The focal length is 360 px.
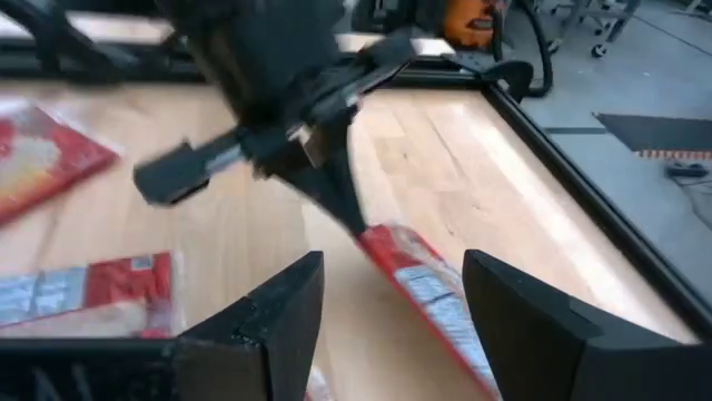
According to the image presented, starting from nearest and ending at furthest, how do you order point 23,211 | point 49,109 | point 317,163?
point 317,163 < point 23,211 < point 49,109

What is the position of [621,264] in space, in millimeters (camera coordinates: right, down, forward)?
(248, 58, 336)

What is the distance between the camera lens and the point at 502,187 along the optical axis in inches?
15.24

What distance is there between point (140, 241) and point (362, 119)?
0.27 metres

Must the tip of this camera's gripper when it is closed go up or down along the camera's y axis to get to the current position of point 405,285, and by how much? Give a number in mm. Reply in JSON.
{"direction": "down", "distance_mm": 32}

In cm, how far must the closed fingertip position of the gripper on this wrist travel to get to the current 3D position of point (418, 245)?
15.0

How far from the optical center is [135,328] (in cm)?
21.8

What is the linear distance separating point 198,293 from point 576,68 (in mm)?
3568

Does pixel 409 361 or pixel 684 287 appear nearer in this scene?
pixel 409 361

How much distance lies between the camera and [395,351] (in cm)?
24.5

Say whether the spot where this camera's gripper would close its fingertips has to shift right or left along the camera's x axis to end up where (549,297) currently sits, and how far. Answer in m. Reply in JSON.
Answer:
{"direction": "right", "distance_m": 0.028}

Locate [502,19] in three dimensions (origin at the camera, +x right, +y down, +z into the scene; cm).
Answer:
(106.1, -134.3, 261.9)

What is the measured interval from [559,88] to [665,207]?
1.20m

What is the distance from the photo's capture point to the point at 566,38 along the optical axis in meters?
3.46

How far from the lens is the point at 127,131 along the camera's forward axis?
1.154 feet

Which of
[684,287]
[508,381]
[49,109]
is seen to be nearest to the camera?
[508,381]

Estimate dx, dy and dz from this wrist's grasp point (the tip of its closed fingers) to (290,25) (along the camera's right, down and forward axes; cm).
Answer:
(-4.0, -9.7, 4.9)

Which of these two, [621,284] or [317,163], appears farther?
[621,284]

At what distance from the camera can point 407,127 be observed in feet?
1.44

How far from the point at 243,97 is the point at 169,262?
0.15 meters

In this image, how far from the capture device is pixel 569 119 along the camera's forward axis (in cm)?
235.3

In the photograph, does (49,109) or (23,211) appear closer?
(23,211)

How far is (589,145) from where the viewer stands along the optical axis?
7.099ft

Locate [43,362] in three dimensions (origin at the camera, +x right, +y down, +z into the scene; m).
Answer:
(-0.031, 0.016, 0.035)

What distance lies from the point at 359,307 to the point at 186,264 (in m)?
0.13

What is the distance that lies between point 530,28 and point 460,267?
11.379 feet

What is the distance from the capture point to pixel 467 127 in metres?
0.46
